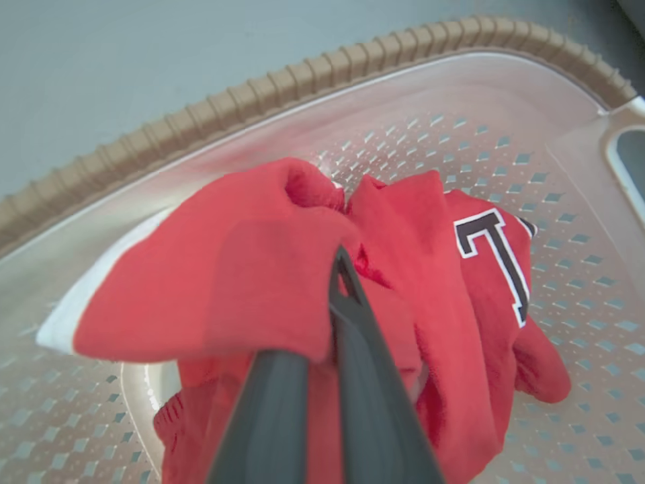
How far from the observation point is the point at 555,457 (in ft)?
0.56

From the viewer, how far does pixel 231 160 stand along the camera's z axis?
129 millimetres

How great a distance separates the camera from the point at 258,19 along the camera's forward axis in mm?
287

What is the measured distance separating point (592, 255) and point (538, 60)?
0.325 ft

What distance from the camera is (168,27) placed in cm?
27.4

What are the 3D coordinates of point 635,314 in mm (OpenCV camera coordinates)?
(151, 35, 150)

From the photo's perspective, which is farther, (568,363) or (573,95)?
(568,363)

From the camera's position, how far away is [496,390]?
167 millimetres

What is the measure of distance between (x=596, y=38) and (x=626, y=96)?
31.9 centimetres

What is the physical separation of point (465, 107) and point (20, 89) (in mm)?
327

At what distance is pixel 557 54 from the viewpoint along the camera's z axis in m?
0.12

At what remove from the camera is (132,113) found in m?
0.26

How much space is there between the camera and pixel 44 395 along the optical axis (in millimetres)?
157

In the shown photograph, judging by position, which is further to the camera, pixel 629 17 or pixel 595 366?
pixel 629 17

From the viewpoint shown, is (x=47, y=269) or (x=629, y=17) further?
(x=629, y=17)

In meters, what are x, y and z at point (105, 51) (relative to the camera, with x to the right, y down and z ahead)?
(-0.179, -0.158, 0.264)

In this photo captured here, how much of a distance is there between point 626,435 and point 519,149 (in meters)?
0.15

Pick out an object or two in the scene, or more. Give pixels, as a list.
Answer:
- plain red jersey [224,283]
